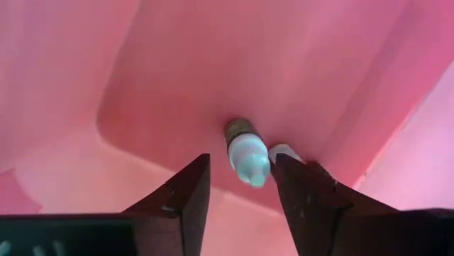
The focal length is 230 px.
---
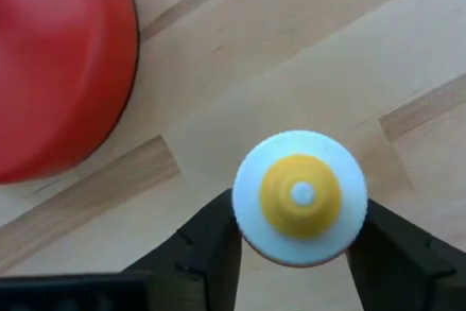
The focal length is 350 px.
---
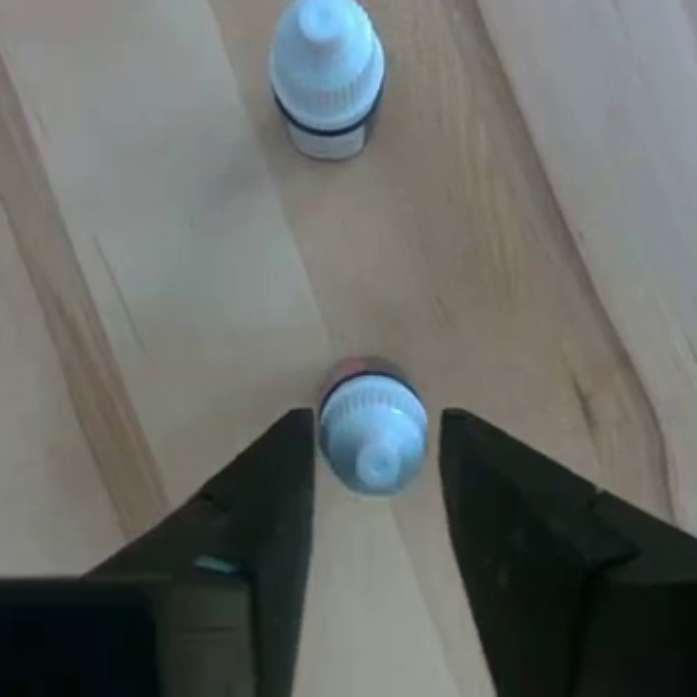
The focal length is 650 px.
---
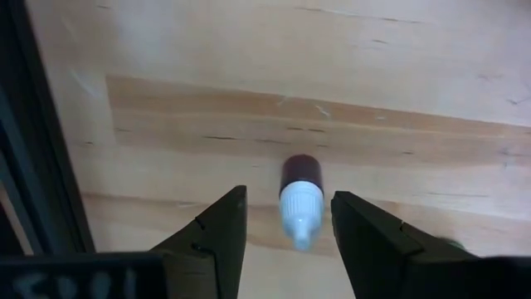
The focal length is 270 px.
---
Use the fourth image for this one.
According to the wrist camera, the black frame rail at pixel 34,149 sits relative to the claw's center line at 1.2cm up.
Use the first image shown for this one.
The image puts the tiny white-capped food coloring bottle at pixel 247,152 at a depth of 9.9cm.
